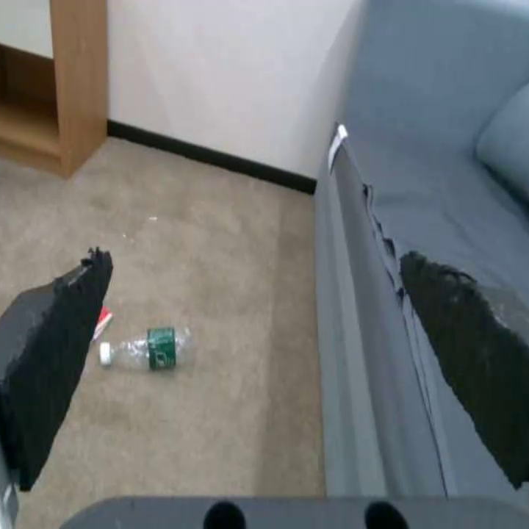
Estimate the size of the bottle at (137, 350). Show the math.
True size ≈ 19.6 cm
Edges: (100, 353), (192, 346)
Size in pixels = √((192 − 100)² + (353 − 346)²) = 92 px
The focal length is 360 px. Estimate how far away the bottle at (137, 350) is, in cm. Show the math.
Distance = focal length × true size ÷ size in pixels = 360 × 19.6 ÷ 92 = 76.7 cm
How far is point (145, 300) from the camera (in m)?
0.860
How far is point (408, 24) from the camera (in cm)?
97.0
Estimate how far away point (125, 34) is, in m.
1.238
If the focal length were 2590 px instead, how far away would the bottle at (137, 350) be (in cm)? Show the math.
Distance = focal length × true size ÷ size in pixels = 2590 × 19.6 ÷ 92 = 551.8 cm
